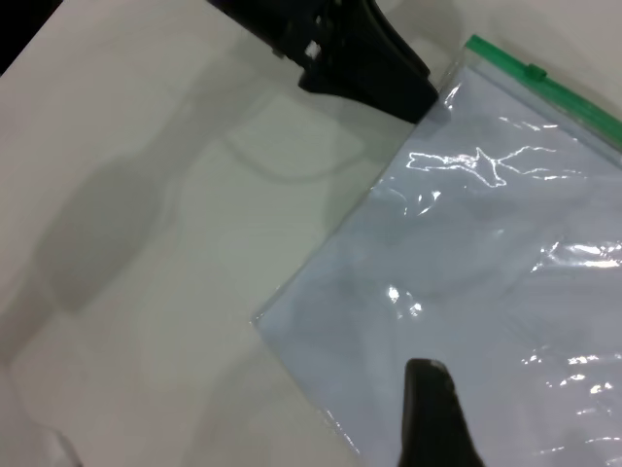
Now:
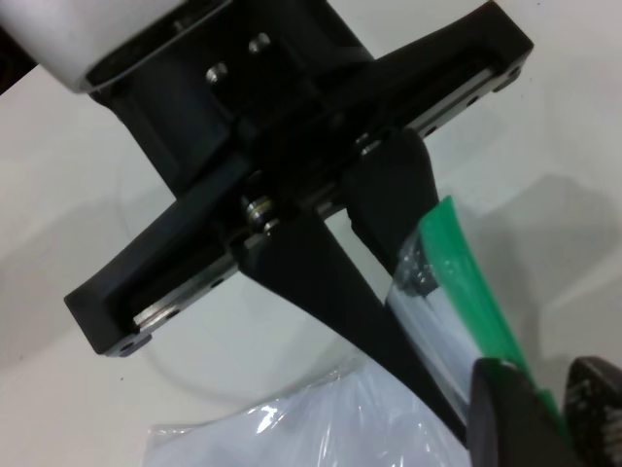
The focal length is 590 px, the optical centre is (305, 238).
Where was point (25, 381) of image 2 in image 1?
[129, 309]
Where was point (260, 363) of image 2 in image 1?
[317, 230]
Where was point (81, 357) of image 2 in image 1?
[170, 277]
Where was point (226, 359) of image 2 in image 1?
[291, 236]
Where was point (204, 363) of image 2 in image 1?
[275, 244]
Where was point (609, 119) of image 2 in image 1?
[493, 17]
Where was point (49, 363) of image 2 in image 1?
[143, 290]
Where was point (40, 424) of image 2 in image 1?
[159, 328]
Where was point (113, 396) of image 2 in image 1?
[212, 289]
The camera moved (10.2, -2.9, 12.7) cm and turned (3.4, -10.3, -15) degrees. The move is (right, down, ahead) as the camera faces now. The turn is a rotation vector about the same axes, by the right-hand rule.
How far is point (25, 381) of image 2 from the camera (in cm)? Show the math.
In image 1: (129, 309)
Lens distortion: small
Corrected for the turn = (129, 309) rotated by (-3.4, 10.3, 15) degrees = (222, 308)
Shift in x = 222 - 25 = 197 px
Pixels from centre = 222 - 305 = -83 px
Depth = (focal length * move right - pixels from centre * move ahead) / shift = (590 * 10.2 - (-83) * 12.7) / 197 = (6018 - (-1054.1)) / 197 = 7072.1 / 197 = 35.9 cm
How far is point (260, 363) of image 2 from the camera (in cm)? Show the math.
In image 1: (317, 230)
Lens distortion: small
Corrected for the turn = (317, 230) rotated by (-3.4, 10.3, 15) degrees = (421, 282)
Shift in x = 421 - 260 = 161 px
Pixels from centre = 421 - 305 = 116 px
Depth = (focal length * move right - pixels from centre * move ahead) / shift = (590 * 10.2 - 116 * 12.7) / 161 = (6018 - 1473.2) / 161 = 4544.8 / 161 = 28.2 cm
